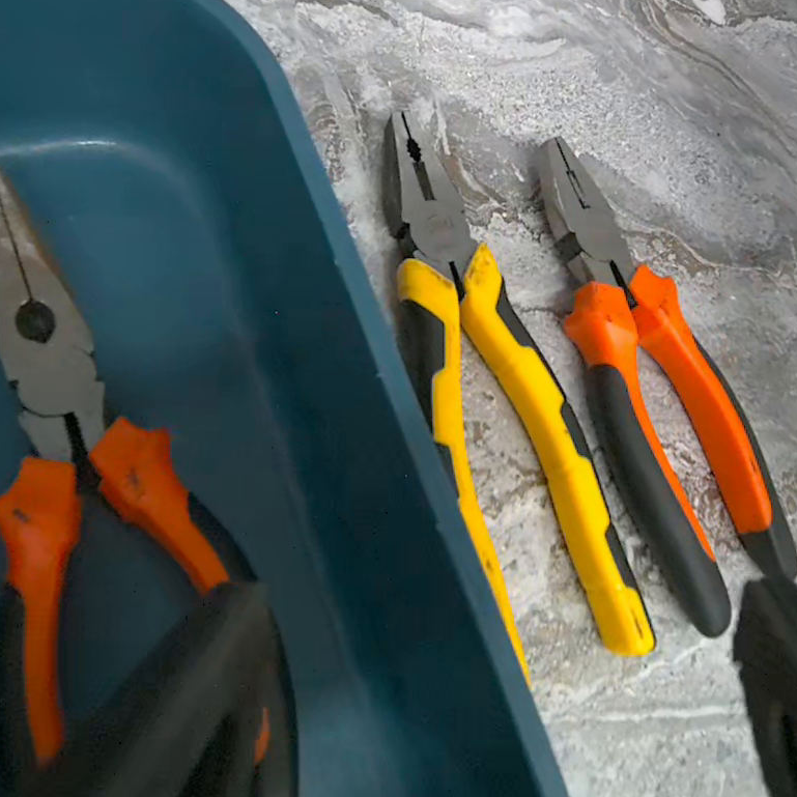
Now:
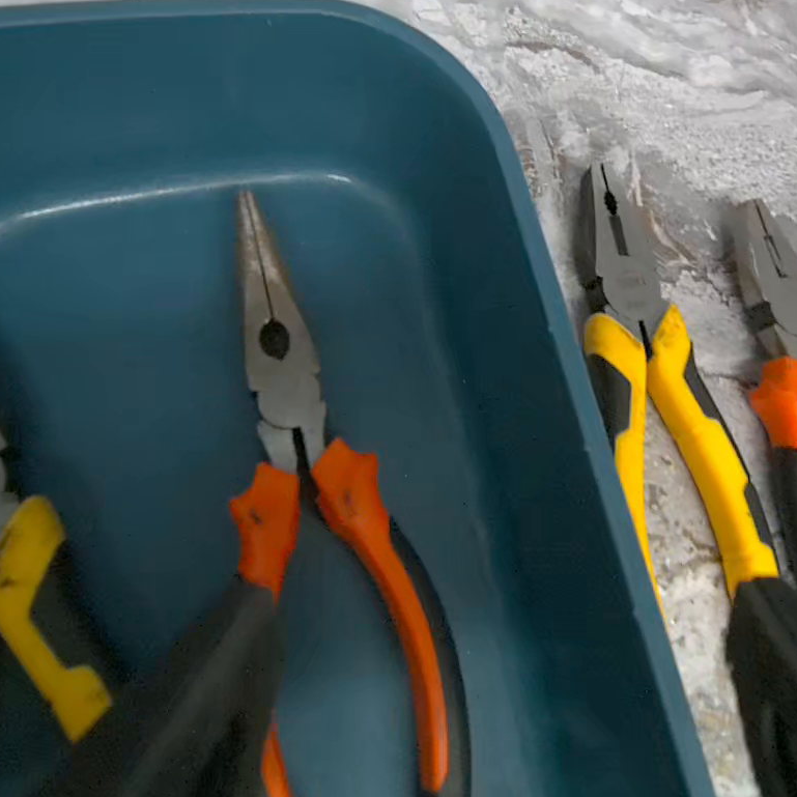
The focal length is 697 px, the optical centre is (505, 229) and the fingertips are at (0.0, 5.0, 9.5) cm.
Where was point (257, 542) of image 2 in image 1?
[27, 542]
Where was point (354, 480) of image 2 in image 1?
[142, 459]
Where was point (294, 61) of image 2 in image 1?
[31, 8]
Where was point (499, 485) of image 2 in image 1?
[313, 442]
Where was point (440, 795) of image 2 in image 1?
[265, 766]
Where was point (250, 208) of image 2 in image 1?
out of view
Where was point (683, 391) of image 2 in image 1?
[497, 324]
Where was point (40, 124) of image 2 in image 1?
out of view
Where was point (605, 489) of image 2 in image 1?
[410, 433]
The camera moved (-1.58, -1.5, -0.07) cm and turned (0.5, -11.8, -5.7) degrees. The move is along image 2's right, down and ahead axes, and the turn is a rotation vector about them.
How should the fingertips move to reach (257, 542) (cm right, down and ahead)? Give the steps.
Same point in image 1: (27, 542)
Lens distortion: small
With the camera's turn undone = (27, 542) rotated by (-0.5, 11.8, 5.7) degrees = (188, 477)
Parallax in x = 188 - 257 = -69 px
Pixels from centre = 188 - 505 = -317 px
Depth = (focal length · move right - pixels from centre · move ahead) / parallax = (697 · (-1.58) - (-317) · (-0.07)) / (-69) = (-1101.26 - 22.19) / (-69) = -1123.45 / (-69) = 16.3 cm
Right of the camera ≈ -5.8 cm
Down from the camera ≈ 6.8 cm
Offset = (right, down, depth) - fingertips = (-5.8, 6.8, 16.3) - (0.0, 5.0, 9.5) = (-5.8, 1.8, 6.8) cm
Between the fingers? no
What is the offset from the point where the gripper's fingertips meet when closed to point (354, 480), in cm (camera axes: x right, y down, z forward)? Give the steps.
Same point in image 1: (142, 459)
Lens distortion: small
With the camera's turn undone = (142, 459) rotated by (-0.5, 11.8, 5.7) degrees = (289, 419)
Parallax in x = 289 - 354 = -65 px
Pixels from centre = 289 - 505 = -216 px
Depth = (focal length · move right - pixels from centre · move ahead) / parallax = (697 · (-1.58) - (-216) · (-0.07)) / (-65) = (-1101.26 - 15.12) / (-65) = -1116.38 / (-65) = 17.2 cm
Right of the camera ≈ -3.7 cm
Down from the camera ≈ 5.8 cm
Offset = (right, down, depth) - fingertips = (-3.7, 5.8, 17.2) - (0.0, 5.0, 9.5) = (-3.7, 0.8, 7.7) cm
Between the fingers? no
